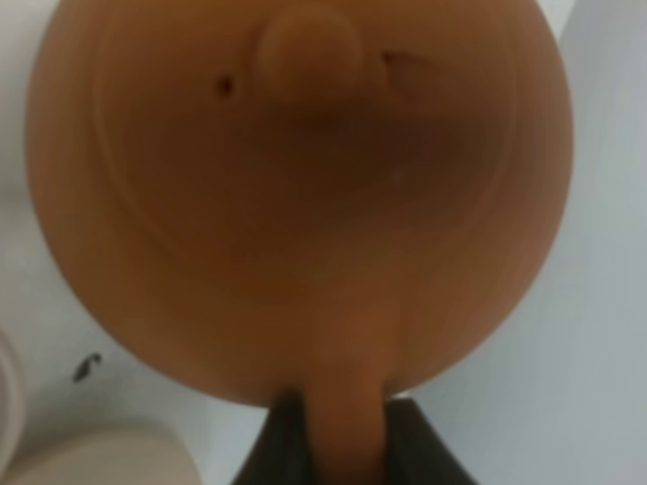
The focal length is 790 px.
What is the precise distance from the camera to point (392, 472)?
3.84 inches

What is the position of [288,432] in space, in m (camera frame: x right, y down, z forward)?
(-0.005, 0.025, 0.104)

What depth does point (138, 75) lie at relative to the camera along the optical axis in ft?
0.41

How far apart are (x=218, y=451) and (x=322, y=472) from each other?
0.20m

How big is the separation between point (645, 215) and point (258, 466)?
31.6cm

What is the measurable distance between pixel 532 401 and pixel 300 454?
1.041ft

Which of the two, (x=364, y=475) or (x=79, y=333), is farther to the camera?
(x=79, y=333)

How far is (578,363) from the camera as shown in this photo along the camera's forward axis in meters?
0.38

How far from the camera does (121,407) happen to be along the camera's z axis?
23.9 centimetres

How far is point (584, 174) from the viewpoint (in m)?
0.39

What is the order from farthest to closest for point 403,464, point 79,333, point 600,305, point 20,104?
point 600,305
point 79,333
point 20,104
point 403,464

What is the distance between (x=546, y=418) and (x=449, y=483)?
318 mm

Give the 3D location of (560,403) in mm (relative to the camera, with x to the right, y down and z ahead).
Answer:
(114, 78, 386)

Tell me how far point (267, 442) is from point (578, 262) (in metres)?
0.31

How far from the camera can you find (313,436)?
0.10m

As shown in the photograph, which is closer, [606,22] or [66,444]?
[66,444]

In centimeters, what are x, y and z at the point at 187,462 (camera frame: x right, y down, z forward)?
(-4.6, 7.5, 27.0)

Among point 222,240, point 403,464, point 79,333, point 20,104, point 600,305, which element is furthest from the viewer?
point 600,305

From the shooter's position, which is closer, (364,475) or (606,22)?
(364,475)

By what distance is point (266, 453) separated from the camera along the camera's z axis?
9.9 cm

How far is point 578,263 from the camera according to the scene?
1.256 feet

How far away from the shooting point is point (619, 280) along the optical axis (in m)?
0.37

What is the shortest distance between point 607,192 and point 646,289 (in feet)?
0.16
